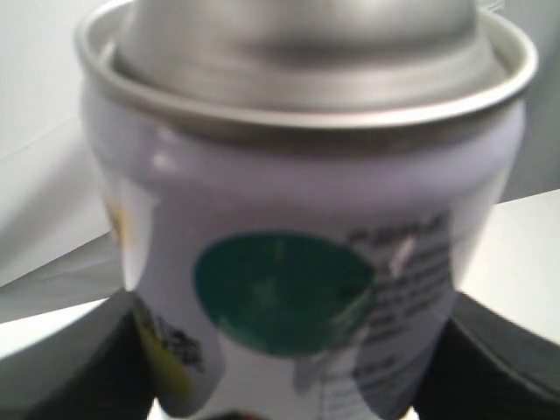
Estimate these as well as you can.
distance from camera to pixel (51, 186):
0.68 m
farther one between pixel (532, 297) and pixel (493, 239):
pixel (493, 239)
depth reading for pixel (79, 221):
0.73 m
real distance pixel (51, 186) to pixel (556, 89):
0.98 m
viewer distance to pixel (556, 89):
0.90 m
